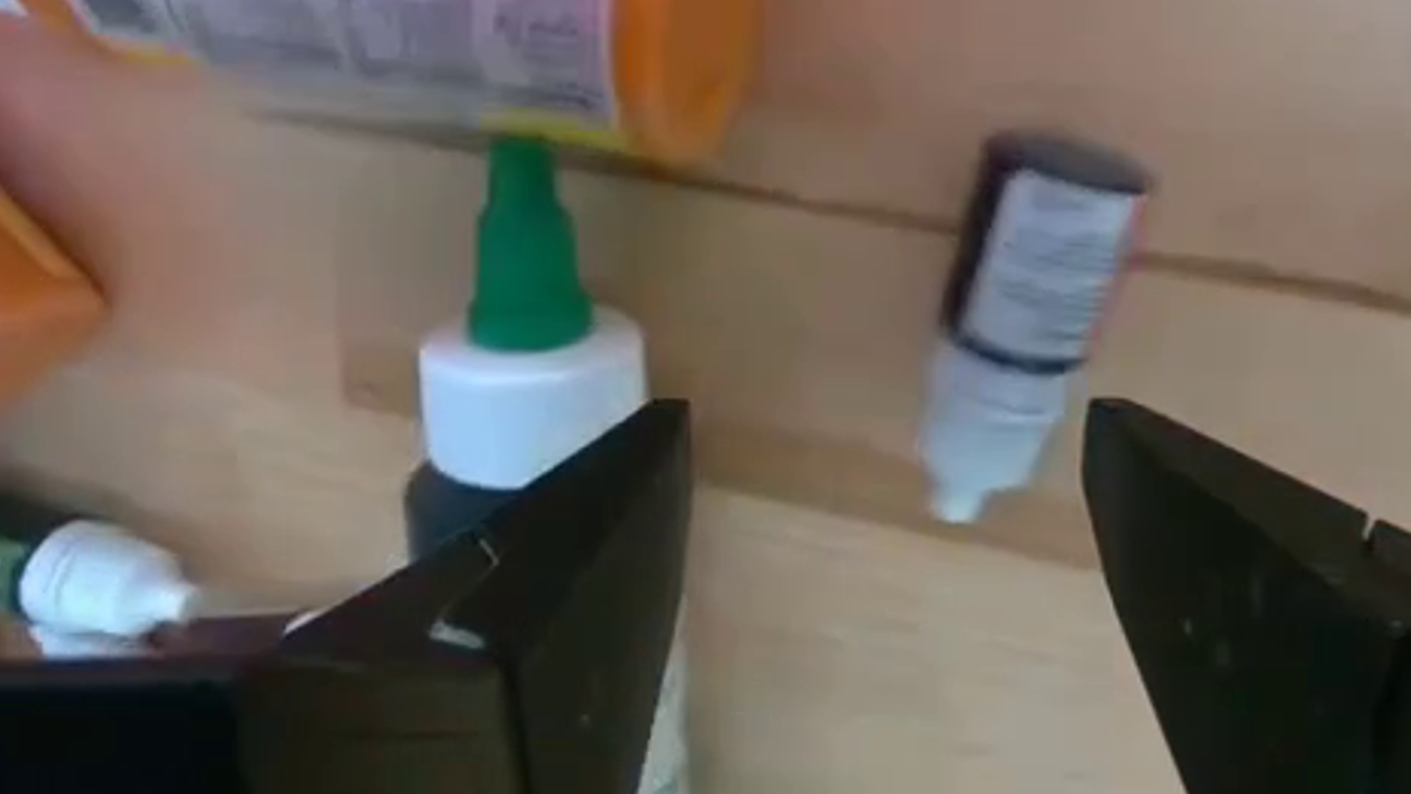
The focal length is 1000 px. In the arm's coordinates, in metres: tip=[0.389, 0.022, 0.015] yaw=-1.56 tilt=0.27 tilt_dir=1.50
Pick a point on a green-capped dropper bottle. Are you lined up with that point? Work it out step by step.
Green-capped dropper bottle: pixel (533, 366)
Where the gripper would land: (935, 396)
Offset right in the image ≈ -0.046 m
Offset up in the image ≈ 0.005 m
Image right, in the arm's axes = (cos(yaw), sin(yaw)) = (cos(-1.56), sin(-1.56)) = (0.011, -1.000)
Image up, in the arm's axes = (-sin(yaw), cos(yaw)) = (1.000, 0.011)
Move = offset right × image right + offset up × image up = -0.046 × (0.011, -1.000) + 0.005 × (1.000, 0.011) = (0.004, 0.046) m
New position = tip + move = (0.389, 0.022) + (0.004, 0.046) = (0.393, 0.068) m
Length of the move = √(0.004² + 0.046²) = 0.046 m
Lined up (within 0.02 m)? 0.046 ≥ 0.02, so no
